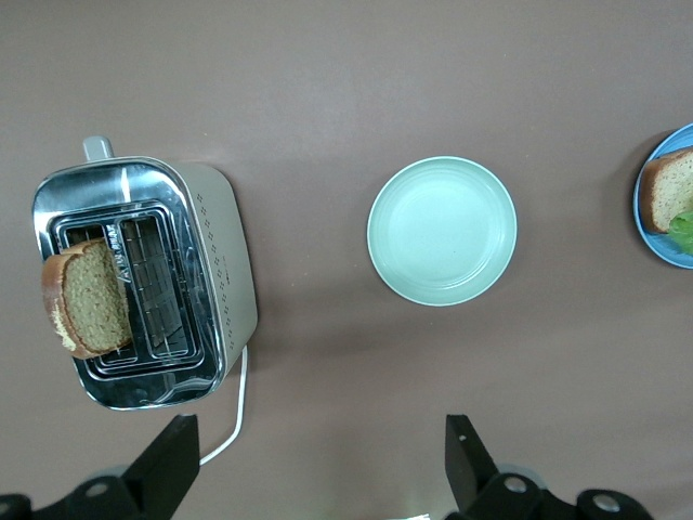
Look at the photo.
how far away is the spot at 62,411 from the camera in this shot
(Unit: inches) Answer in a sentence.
From the lens, the spot at 62,411 is about 24.4in away.
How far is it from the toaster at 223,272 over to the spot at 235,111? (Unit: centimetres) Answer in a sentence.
The spot at 235,111 lies at a distance from the toaster at 223,272 of about 22.8cm.
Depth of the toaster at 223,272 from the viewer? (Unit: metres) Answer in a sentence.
From where the picture was taken, the toaster at 223,272 is about 0.451m away.
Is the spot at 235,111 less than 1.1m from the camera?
yes
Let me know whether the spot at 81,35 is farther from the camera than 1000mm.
no
